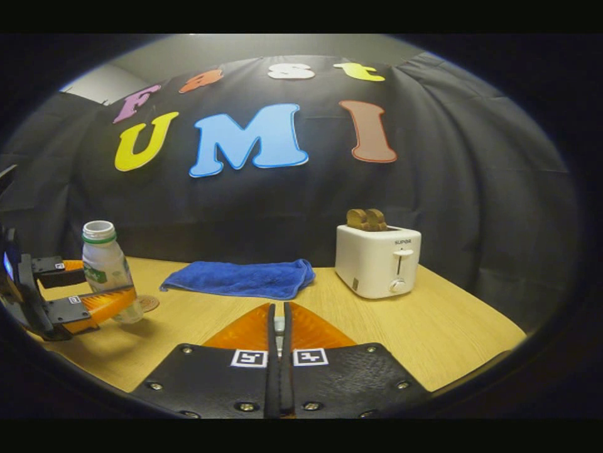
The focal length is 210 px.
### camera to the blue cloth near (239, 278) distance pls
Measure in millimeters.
428 millimeters.

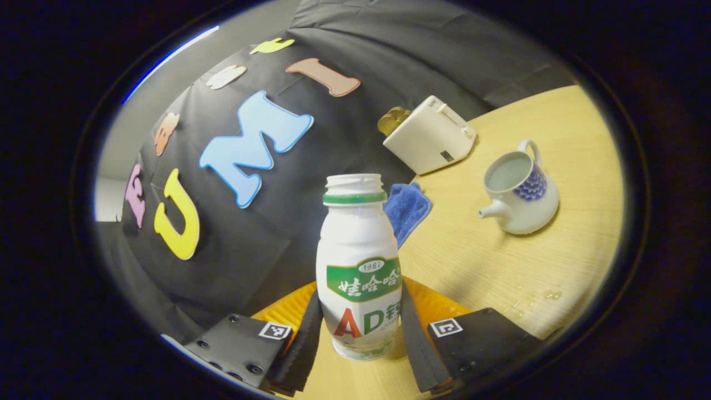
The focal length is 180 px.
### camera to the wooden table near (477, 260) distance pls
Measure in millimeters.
179 millimeters.

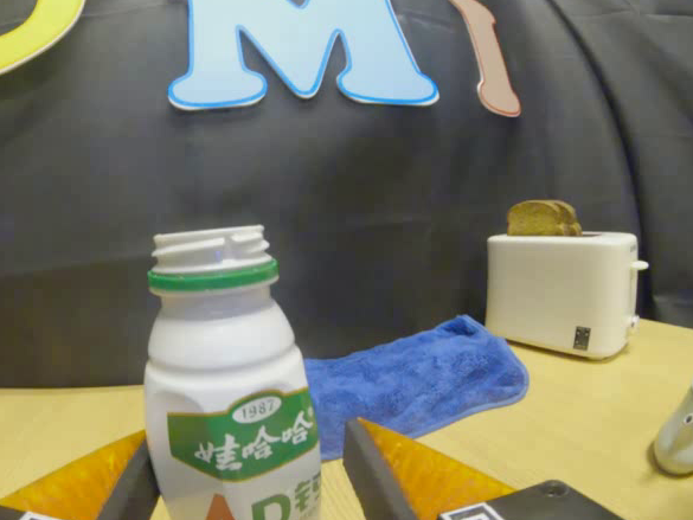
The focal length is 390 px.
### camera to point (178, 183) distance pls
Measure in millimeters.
379 millimeters.

